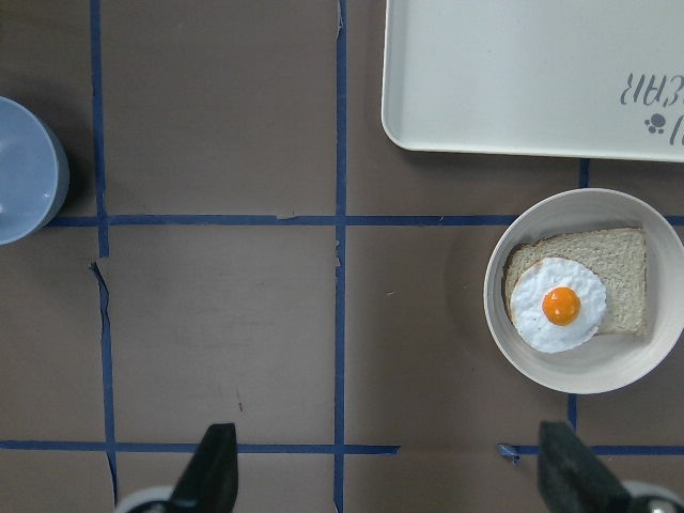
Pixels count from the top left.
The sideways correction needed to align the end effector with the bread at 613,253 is 24.7 centimeters to the right.
